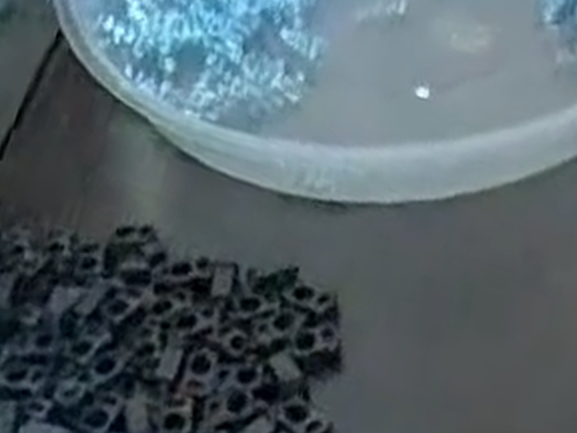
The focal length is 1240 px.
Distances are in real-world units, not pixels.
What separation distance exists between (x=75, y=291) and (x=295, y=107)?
0.10 m

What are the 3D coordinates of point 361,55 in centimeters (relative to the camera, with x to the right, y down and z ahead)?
(2.6, -5.7, 43.4)

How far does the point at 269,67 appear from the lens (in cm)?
43.1

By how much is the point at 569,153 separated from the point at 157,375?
141mm

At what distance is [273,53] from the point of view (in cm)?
43.5

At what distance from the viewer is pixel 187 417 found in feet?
1.11

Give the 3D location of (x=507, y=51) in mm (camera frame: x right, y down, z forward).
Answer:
(77, -58, 428)

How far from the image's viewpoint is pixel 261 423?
0.33 metres

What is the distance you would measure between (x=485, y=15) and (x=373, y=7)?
0.135ft

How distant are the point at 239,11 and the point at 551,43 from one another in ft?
0.37

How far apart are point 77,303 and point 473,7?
7.15 inches

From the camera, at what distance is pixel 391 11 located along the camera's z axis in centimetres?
44.8

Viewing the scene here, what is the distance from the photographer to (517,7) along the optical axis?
1.444 feet

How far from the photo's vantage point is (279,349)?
34.8 cm

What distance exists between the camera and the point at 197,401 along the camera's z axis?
0.34 m

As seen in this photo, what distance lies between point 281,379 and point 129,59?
0.14 m

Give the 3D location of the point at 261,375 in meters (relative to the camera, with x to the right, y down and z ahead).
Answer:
(-0.007, 0.043, 0.343)

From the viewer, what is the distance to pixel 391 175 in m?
0.38
